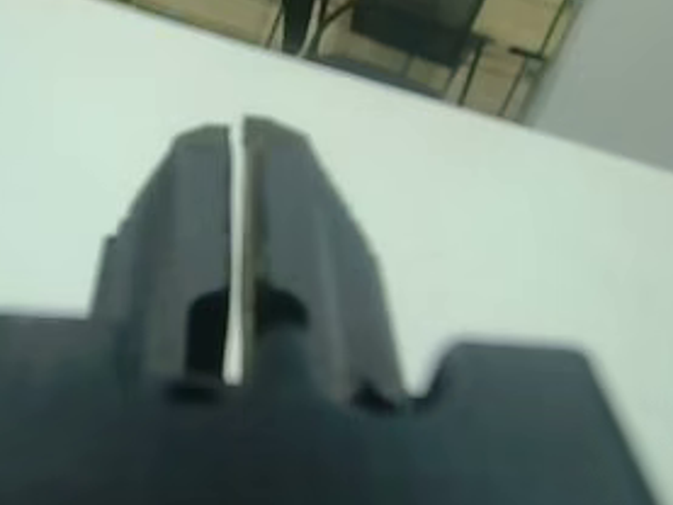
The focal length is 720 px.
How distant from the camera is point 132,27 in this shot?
55.6cm

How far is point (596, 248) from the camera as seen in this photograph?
0.440 metres

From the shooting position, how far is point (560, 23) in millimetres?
2544

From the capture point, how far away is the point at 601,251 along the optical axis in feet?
1.440

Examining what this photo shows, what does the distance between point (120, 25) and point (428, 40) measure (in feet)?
6.294

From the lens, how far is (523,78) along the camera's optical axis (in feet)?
8.600

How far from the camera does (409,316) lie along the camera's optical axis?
0.294m

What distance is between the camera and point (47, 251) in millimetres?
246

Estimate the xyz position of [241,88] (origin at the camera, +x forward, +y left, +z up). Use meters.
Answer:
(0.502, 0.067, 0.117)

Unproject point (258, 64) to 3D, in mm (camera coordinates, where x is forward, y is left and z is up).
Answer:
(577, 63, 155)

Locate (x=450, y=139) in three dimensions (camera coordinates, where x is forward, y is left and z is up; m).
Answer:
(0.550, -0.085, 0.085)

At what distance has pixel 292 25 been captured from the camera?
2323mm

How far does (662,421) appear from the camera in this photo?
0.292 m

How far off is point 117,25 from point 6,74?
0.185 m
